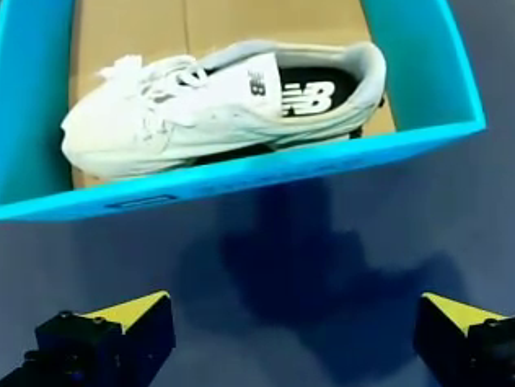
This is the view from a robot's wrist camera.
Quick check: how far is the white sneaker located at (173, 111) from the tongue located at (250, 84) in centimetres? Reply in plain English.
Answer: Measured point to point, the white sneaker located at (173, 111) and the tongue located at (250, 84) are 6.0 centimeters apart.
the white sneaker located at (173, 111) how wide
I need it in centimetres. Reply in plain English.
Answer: Edge to edge, the white sneaker located at (173, 111) spans 7.4 centimeters.
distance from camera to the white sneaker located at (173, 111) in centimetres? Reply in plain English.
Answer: From the viewpoint of this photo, the white sneaker located at (173, 111) is 23.7 centimeters away.
